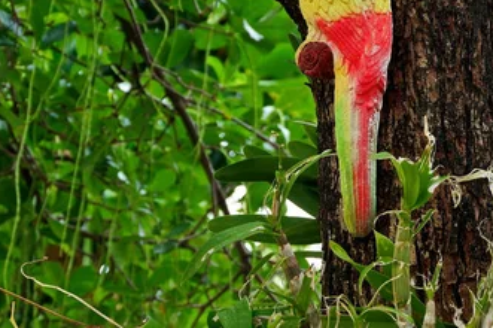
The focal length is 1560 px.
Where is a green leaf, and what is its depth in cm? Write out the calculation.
Position in the image: (288, 227)
Endpoints: (209, 222), (319, 233)
Size in pixels = √((319 - 209)² + (233 - 222)²) = 111 px
Real size ≈ 13.5 cm
Depth = focal length × real size / size in pixels = 1560 × 13.5 / 111 = 189.7 cm
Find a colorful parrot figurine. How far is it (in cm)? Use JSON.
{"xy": [347, 36], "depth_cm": 169.2}
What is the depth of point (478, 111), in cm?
170.6
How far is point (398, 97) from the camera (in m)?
1.709
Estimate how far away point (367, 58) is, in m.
1.680
